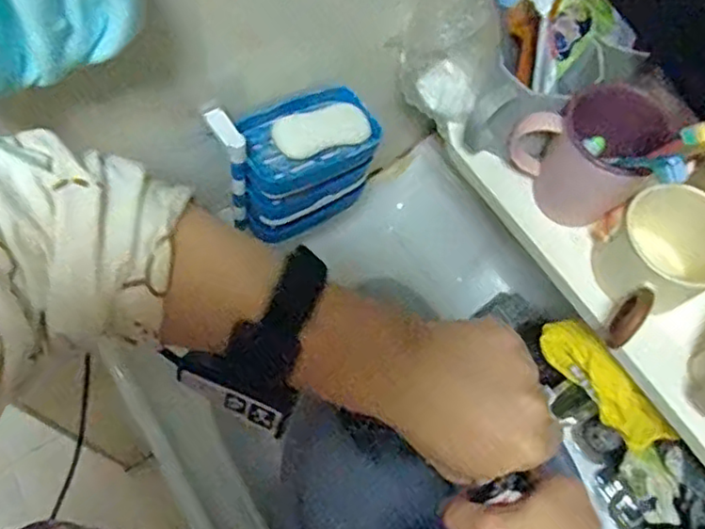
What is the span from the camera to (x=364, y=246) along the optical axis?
82.2 centimetres

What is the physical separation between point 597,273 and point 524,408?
0.838 feet

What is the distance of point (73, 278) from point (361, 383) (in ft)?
0.50

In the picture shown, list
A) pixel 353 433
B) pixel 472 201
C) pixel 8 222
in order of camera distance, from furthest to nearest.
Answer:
pixel 472 201, pixel 353 433, pixel 8 222

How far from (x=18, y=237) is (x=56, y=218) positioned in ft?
0.06

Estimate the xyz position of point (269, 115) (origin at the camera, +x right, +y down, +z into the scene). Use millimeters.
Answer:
(-73, -132, 558)

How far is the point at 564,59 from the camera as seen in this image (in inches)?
21.11

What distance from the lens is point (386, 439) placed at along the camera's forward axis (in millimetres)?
703

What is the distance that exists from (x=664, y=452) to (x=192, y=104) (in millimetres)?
532

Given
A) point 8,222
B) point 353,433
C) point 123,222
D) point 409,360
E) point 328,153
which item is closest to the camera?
point 8,222

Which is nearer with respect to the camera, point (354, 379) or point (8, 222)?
point (8, 222)

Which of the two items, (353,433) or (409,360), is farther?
(353,433)

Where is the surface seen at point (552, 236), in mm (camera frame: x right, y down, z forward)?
(177, -25, 575)

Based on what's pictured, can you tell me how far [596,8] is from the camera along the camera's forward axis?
50.8 cm

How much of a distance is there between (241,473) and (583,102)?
0.49m

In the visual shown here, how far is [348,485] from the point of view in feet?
2.31

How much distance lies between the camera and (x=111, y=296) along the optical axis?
11.53 inches

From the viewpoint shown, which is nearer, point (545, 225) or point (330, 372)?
point (330, 372)

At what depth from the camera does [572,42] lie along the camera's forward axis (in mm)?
528

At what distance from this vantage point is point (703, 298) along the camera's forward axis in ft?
1.71

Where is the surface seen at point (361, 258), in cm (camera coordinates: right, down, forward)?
(1.2, -0.8, 82.3)

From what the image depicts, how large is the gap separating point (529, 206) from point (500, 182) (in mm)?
34

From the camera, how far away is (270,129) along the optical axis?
55.8 cm
